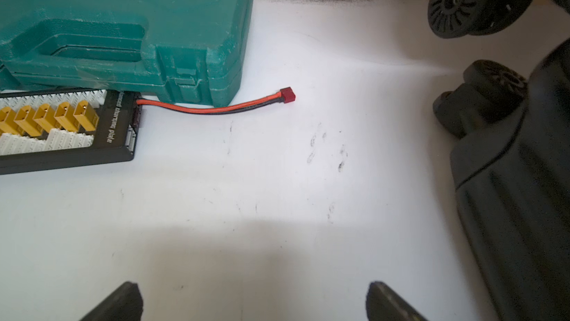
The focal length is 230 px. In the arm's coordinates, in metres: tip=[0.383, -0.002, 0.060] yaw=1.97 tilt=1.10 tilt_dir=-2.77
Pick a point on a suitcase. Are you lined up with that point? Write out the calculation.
Suitcase: at (141, 23)
Going straight down, the gripper lands at: (250, 307)
Error right in the picture ≈ -0.093 m
Error up in the picture ≈ 0.184 m
Picture right, in the arm's axes = (cos(yaw), sin(yaw)) = (cos(1.97), sin(1.97)) = (-0.389, 0.921)
Picture up, in the arm's axes = (-sin(yaw), cos(yaw)) = (-0.921, -0.389)
Move = error right × picture right + error up × picture up = -0.093 × (-0.389, 0.921) + 0.184 × (-0.921, -0.389) = (-0.133, -0.157) m
Goal = tip + move = (0.383, -0.002) + (-0.133, -0.157) = (0.250, -0.159) m
Distance to move = √((-0.133)² + (-0.157)²) = 0.206 m
Lined up (within 0.02 m)? 0.206 ≥ 0.02, so no
